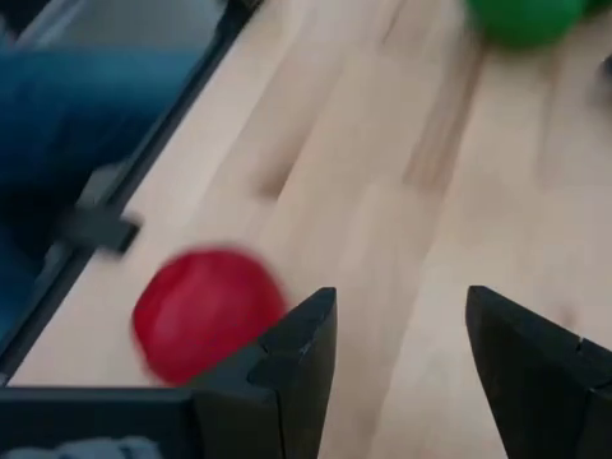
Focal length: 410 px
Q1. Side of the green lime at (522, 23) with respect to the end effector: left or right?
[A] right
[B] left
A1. A

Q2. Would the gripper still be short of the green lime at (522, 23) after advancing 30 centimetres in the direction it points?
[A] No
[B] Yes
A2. A

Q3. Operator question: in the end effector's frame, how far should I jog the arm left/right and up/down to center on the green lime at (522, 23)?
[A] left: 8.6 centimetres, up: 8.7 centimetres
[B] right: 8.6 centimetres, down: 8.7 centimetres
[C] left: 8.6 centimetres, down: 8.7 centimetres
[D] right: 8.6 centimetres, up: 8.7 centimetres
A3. D

